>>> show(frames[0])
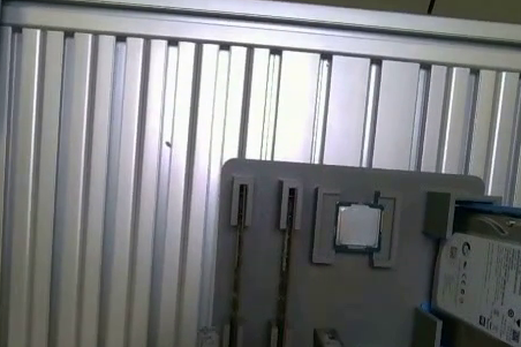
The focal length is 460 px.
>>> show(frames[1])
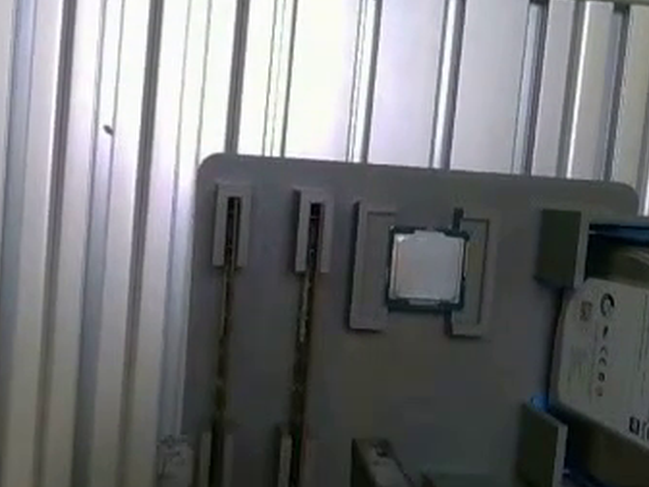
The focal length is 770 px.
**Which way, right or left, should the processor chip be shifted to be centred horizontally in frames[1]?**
left

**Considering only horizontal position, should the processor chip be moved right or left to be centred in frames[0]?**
left

